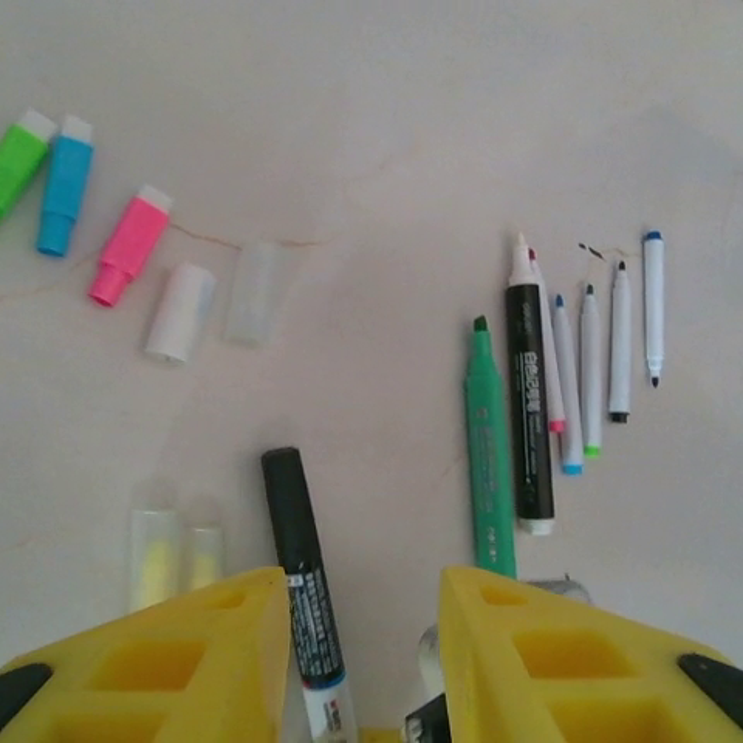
In a depth visualization where nearer surfaces are drawn brighter, which would appear darker, the green marker at x=10, y=169 or the black marker at x=527, y=362?

the black marker

Considering only the green marker at x=10, y=169 and the black marker at x=527, y=362, is the black marker at x=527, y=362 in the foreground or the background?

the background

If the robot exchanged the positions of the black pen cap at x=293, y=519 and the green marker at x=10, y=169, would the black pen cap at x=293, y=519 appear on the left or right of the green marker at x=10, y=169?

left

If the green marker at x=10, y=169 had to be moved to sit on the centre marker, should it go right or left?

right

